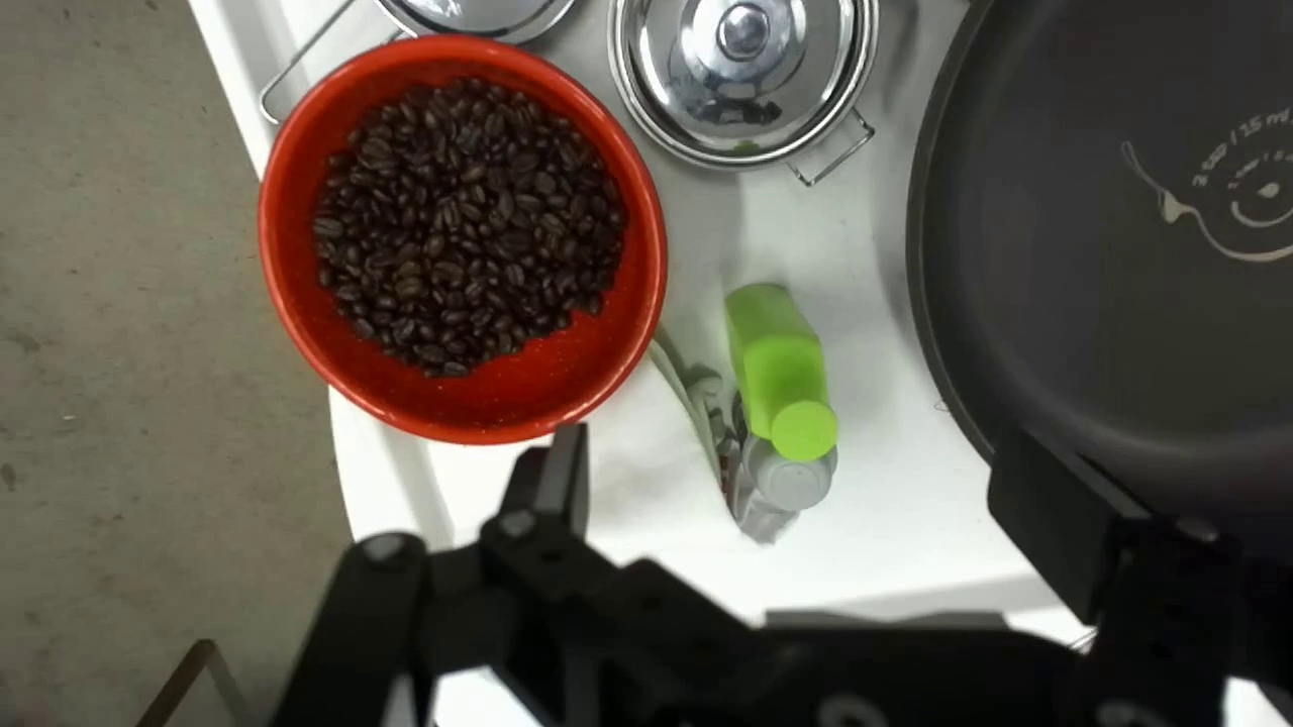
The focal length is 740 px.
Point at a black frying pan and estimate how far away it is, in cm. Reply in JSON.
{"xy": [1102, 218], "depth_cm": 32.1}
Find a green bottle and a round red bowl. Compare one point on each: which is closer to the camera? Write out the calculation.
Green bottle: pixel (779, 361), depth: about 25.5 cm
Round red bowl: pixel (527, 392), depth: about 33.8 cm
Compare the depths: 25.5 < 33.8
Answer: green bottle
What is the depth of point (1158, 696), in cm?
7.6
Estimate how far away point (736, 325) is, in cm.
29.6
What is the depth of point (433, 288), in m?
0.331
